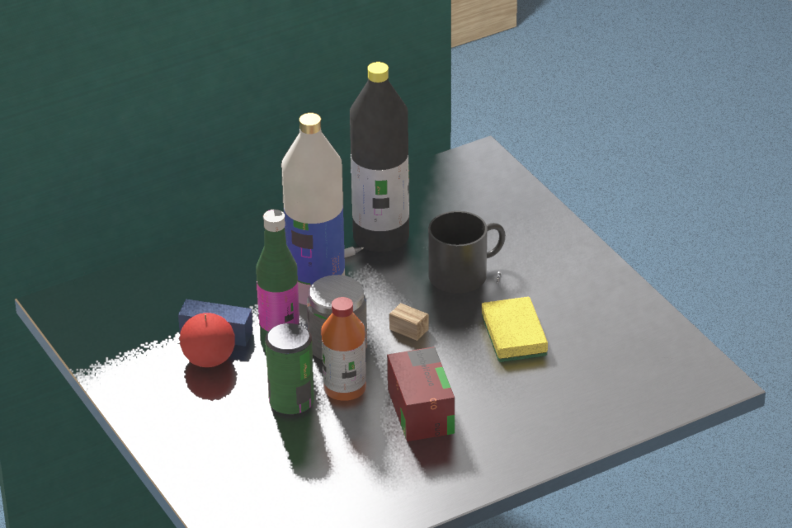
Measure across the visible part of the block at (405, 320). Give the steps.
Physical size ≈ 6.3 cm
Edges: (389, 314), (428, 329)
Apparent size = √((428 − 389)² + (329 − 314)²) = 42 px
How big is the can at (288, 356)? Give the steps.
Physical size ≈ 13.3 cm
Edges: (287, 323), (292, 414)
Apparent size = √((292 − 287)² + (414 − 323)²) = 91 px
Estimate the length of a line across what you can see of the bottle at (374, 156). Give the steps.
Physical size ≈ 8.6 cm
Edges: (351, 157), (408, 156)
Apparent size = √((408 − 351)² + (157 − 156)²) = 57 px
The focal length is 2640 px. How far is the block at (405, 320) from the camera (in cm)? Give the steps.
Distance = focal length × physical size ÷ apparent size = 2640 × 6.3 ÷ 42 = 396.0 cm
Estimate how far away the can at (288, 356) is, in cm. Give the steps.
Distance = focal length × physical size ÷ apparent size = 2640 × 13.3 ÷ 91 = 385.8 cm
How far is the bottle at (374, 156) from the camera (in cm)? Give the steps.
Distance = focal length × physical size ÷ apparent size = 2640 × 8.6 ÷ 57 = 398.3 cm
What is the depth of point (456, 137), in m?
5.88
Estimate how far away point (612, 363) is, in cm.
386.8
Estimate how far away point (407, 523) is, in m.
3.60
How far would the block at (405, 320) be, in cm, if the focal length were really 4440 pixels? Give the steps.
Distance = focal length × physical size ÷ apparent size = 4440 × 6.3 ÷ 42 = 666.0 cm
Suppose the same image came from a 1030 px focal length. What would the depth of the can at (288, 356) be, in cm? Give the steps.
Distance = focal length × physical size ÷ apparent size = 1030 × 13.3 ÷ 91 = 150.5 cm
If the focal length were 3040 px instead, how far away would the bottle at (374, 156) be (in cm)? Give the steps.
Distance = focal length × physical size ÷ apparent size = 3040 × 8.6 ÷ 57 = 458.7 cm
